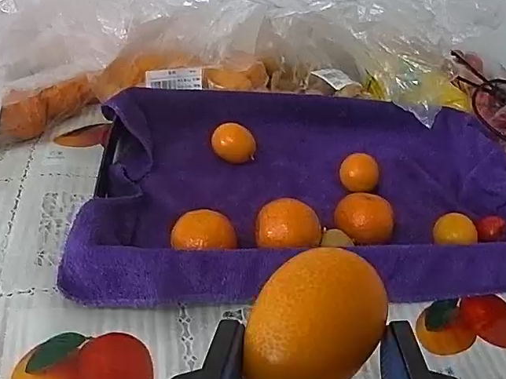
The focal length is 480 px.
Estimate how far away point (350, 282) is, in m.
0.112
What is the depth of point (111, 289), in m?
0.259
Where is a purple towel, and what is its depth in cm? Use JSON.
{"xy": [166, 171], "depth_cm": 36.9}
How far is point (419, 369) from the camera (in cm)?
9.7
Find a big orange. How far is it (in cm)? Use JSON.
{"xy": [319, 316], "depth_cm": 10.5}
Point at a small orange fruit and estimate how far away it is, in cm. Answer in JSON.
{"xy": [196, 231], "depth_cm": 28.4}
